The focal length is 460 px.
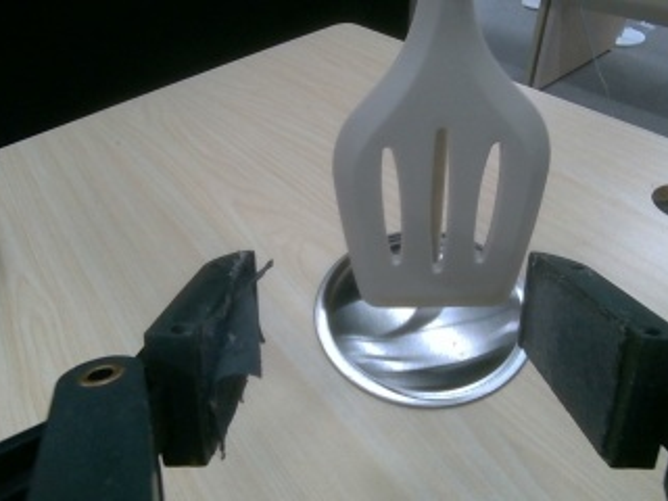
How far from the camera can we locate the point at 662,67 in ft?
6.932

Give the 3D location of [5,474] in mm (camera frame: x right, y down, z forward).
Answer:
(-44, 30, 62)

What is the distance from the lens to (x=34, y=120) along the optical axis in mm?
643

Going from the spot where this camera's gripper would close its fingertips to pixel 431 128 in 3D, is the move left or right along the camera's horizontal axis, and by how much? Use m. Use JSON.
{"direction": "right", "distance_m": 0.021}

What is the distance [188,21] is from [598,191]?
0.616 m

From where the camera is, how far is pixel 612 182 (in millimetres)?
381

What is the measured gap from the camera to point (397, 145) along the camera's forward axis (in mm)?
155

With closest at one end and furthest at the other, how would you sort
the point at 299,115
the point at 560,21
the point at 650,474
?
the point at 650,474
the point at 299,115
the point at 560,21

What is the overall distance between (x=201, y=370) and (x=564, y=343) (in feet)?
0.215

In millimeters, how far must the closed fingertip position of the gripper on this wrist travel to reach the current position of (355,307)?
198

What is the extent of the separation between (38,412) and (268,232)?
0.642 ft

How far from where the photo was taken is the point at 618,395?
0.070 m

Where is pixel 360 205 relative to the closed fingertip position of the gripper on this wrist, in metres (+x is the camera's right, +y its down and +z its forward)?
(-0.003, -0.023, 0.053)

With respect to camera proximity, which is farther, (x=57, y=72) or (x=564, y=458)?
(x=57, y=72)

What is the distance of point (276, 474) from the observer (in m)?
0.242

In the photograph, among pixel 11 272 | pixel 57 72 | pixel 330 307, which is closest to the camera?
pixel 330 307

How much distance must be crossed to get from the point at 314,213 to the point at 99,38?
477mm

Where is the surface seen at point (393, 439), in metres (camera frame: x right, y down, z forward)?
(0.033, 0.104, 0.249)

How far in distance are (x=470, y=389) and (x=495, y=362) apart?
0.081ft

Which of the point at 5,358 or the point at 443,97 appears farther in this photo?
the point at 5,358

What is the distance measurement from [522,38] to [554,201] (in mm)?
2445

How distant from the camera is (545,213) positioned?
1.181ft

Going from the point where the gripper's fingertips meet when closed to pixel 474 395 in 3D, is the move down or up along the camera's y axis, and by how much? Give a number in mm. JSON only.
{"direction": "down", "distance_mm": 77}

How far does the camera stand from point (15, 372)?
0.307 m

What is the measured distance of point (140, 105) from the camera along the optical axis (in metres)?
0.568

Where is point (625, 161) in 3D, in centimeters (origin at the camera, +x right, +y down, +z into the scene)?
(26.4, -8.0, 40.0)

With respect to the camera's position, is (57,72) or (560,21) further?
(560,21)
